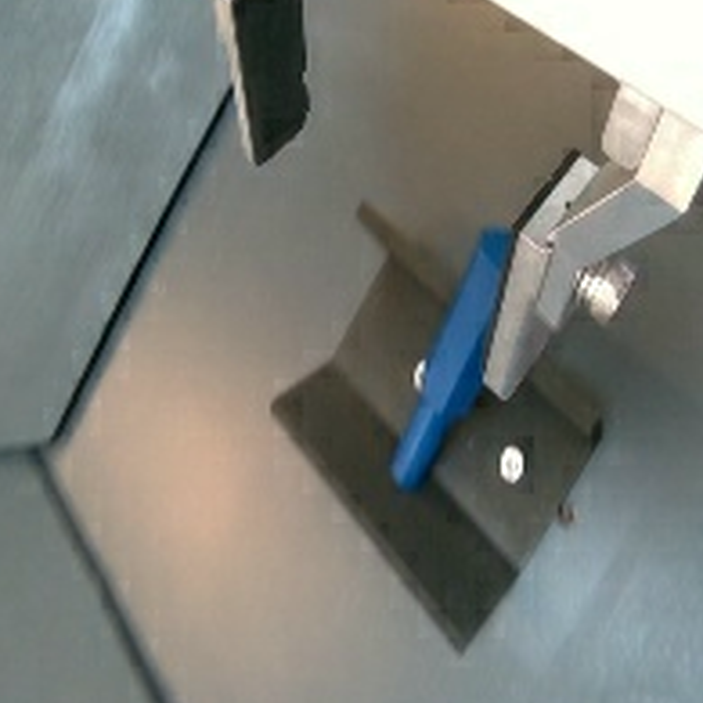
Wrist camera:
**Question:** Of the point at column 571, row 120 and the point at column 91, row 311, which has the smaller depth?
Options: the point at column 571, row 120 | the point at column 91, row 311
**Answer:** the point at column 571, row 120

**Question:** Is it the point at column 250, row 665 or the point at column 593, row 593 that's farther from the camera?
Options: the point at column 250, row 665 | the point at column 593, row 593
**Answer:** the point at column 250, row 665

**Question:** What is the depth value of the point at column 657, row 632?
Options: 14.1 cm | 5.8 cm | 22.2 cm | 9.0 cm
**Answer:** 22.2 cm

